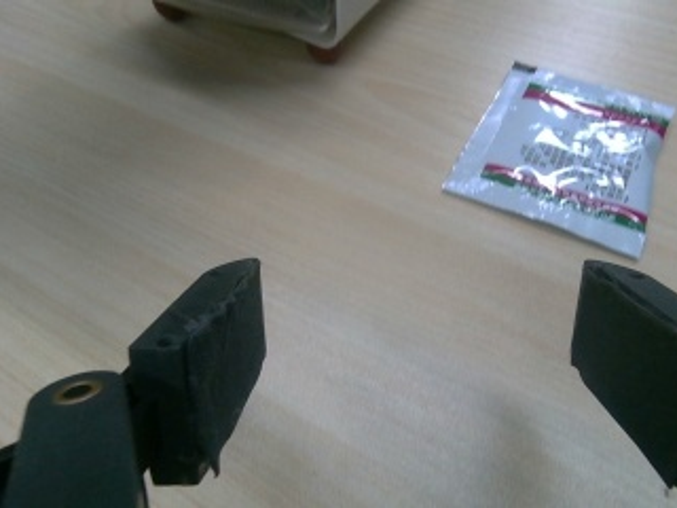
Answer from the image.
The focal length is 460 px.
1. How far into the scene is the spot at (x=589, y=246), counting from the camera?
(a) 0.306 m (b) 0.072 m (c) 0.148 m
c
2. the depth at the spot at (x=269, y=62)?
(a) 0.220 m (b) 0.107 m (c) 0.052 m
a
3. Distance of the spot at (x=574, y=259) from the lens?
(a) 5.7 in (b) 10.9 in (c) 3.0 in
a
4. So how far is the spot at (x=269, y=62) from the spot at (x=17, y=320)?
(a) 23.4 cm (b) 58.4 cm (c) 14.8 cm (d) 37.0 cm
c
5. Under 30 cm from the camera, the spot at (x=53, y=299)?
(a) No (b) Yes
b
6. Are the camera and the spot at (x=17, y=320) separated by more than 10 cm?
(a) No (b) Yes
b
